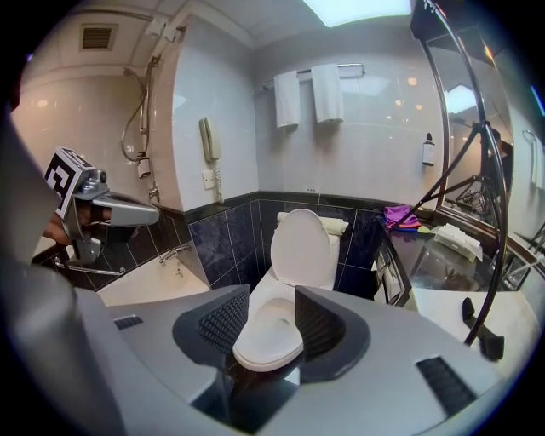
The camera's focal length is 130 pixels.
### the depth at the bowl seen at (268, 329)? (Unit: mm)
~638 millimeters

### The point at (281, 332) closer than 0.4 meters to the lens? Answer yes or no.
no

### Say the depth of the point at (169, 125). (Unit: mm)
~380 millimeters

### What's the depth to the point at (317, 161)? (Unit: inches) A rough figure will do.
~27 inches

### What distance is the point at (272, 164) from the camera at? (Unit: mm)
~832 millimeters

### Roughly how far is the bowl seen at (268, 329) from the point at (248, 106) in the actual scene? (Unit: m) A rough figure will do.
~1.43 meters

